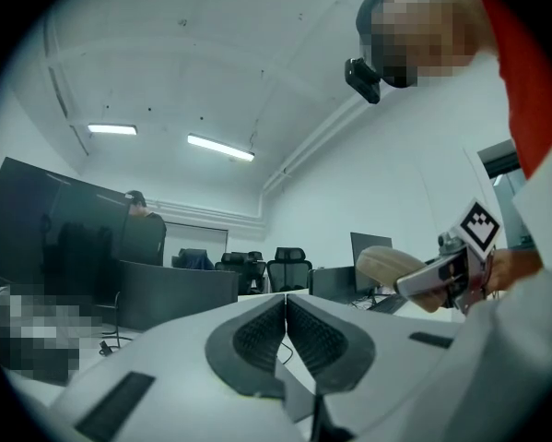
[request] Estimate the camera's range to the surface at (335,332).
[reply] It's roughly 60 millimetres from the lens.
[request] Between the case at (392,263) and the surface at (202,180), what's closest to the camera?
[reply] The case at (392,263), by the look of it.
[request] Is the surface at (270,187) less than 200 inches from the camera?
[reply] yes
